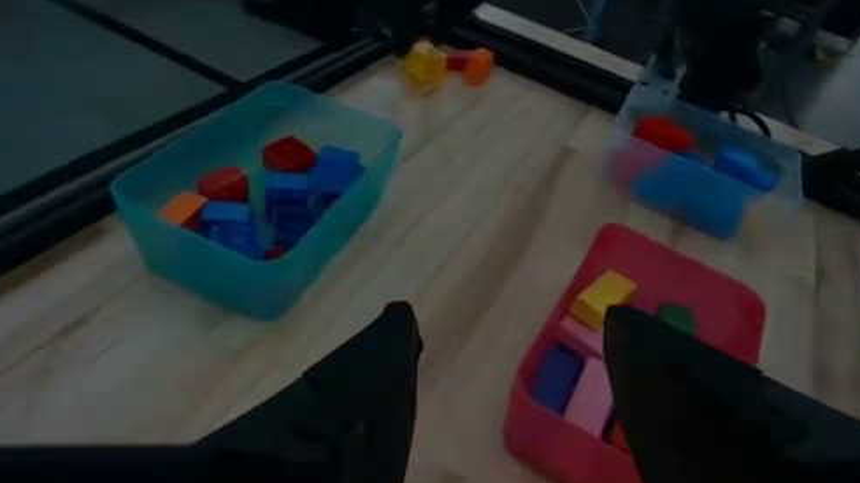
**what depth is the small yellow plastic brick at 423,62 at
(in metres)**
0.647 metres.

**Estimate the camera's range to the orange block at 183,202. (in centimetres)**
39.6 centimetres.

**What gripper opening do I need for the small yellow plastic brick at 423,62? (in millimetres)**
51 millimetres.

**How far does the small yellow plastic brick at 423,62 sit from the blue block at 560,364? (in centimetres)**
40.6 centimetres.

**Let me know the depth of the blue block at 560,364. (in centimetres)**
37.8 centimetres.

